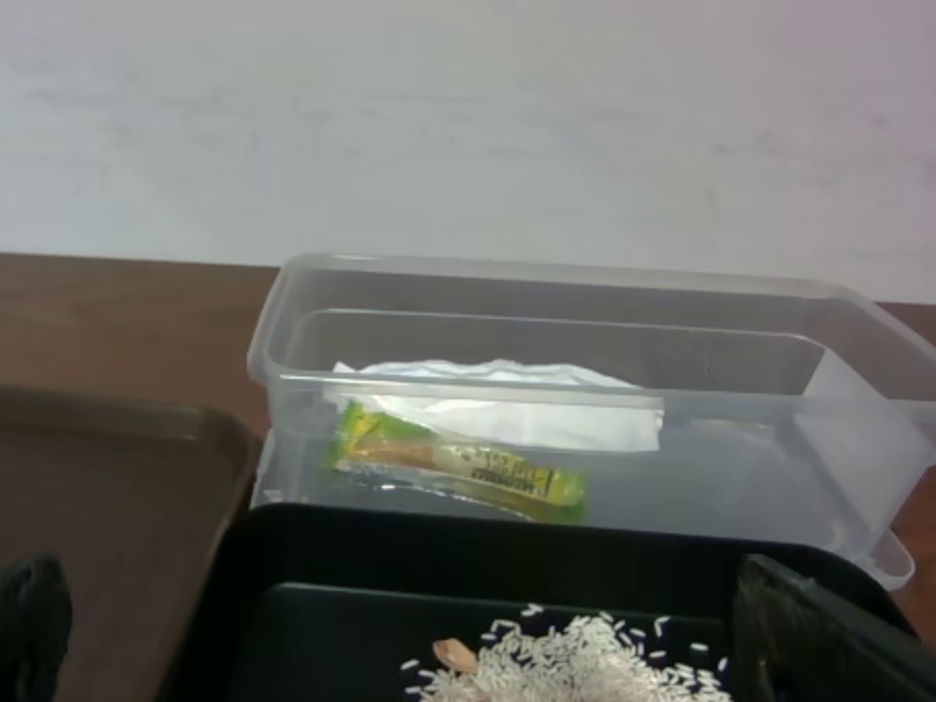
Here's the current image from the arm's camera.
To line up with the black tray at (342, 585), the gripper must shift left.
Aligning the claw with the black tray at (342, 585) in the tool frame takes 22 millimeters left and 146 millimeters down.
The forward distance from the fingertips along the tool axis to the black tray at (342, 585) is 164 millimeters.
